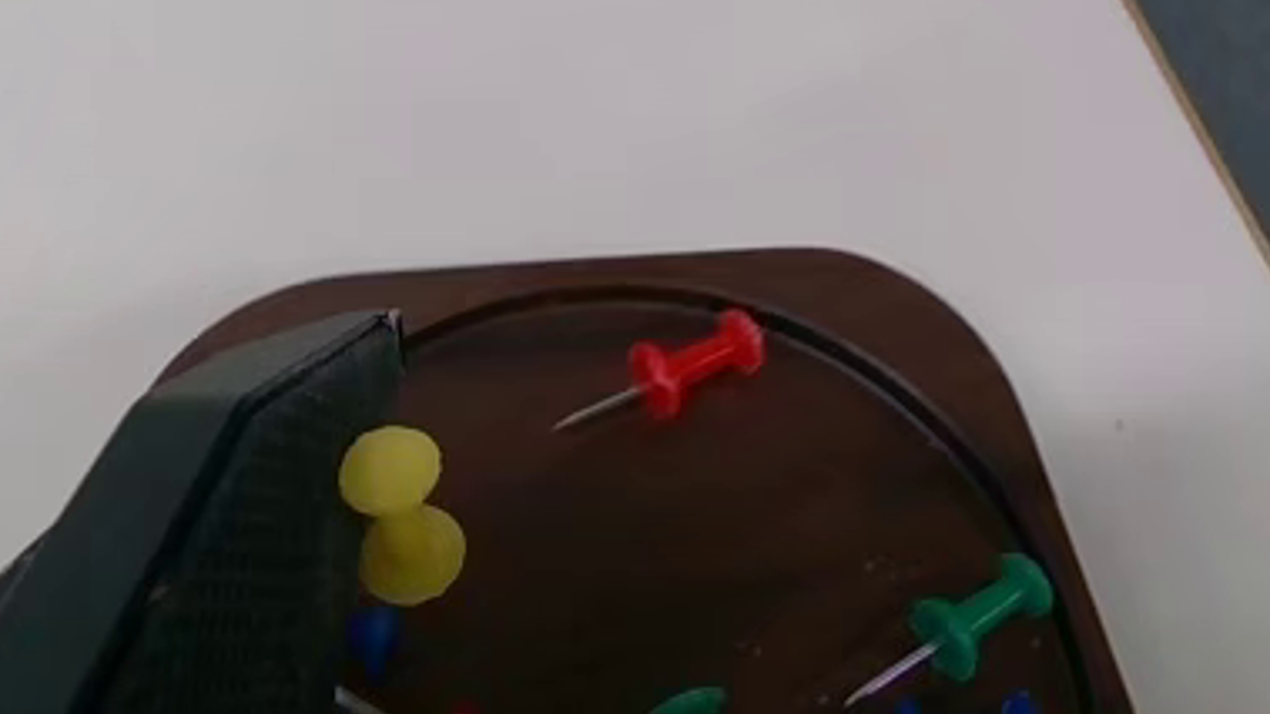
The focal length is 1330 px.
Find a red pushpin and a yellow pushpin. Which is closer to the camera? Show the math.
Red pushpin: pixel (661, 380), depth ~ 15.8 cm
Yellow pushpin: pixel (393, 464), depth ~ 9.4 cm
Depths: 9.4 < 15.8
Closer to the camera: yellow pushpin
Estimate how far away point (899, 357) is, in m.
0.173
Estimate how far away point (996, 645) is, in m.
0.153
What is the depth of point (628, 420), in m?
0.158
